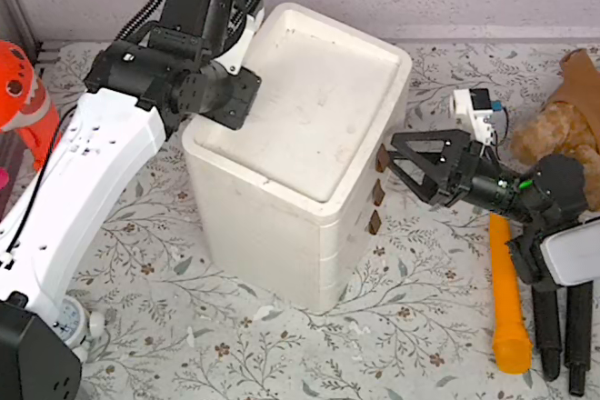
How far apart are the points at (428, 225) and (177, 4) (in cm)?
55.5
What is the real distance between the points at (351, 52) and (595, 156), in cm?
40.4
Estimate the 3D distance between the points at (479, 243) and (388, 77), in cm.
30.2
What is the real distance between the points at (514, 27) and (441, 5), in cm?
14.9
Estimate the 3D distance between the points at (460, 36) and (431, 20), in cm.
6.9
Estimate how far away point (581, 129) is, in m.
1.025
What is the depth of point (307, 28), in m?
0.896
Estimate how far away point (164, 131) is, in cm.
56.4
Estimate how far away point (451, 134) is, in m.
0.782
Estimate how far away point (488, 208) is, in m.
0.813
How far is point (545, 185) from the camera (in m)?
0.730
